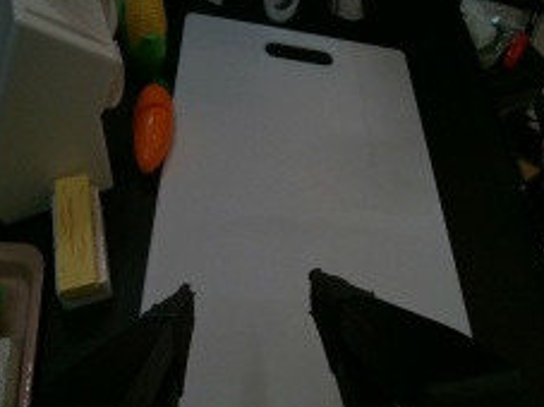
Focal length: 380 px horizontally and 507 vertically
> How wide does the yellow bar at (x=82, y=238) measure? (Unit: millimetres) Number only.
37
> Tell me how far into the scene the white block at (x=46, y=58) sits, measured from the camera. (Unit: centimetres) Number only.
24.5
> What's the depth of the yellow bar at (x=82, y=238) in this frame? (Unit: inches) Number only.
11.6
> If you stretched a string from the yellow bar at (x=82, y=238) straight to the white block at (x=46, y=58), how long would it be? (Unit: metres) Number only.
0.102
